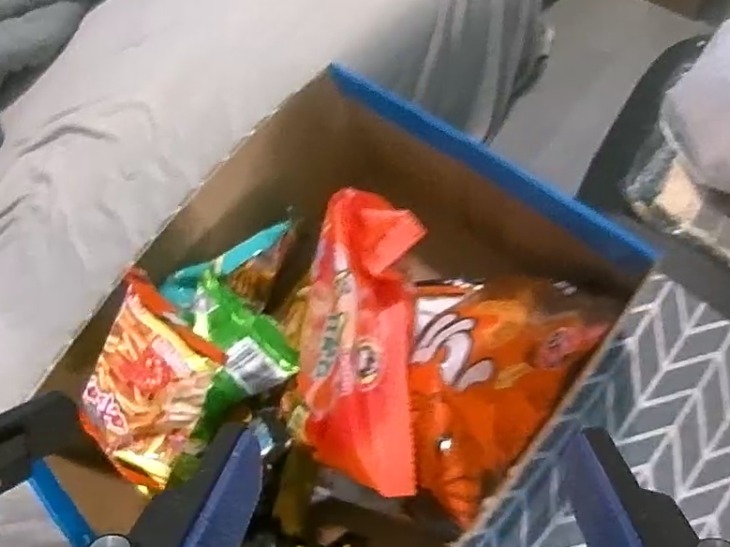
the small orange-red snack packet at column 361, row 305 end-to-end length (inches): 5.1
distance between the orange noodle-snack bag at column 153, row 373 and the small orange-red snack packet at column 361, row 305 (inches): 3.9
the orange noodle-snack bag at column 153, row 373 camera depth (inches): 9.4
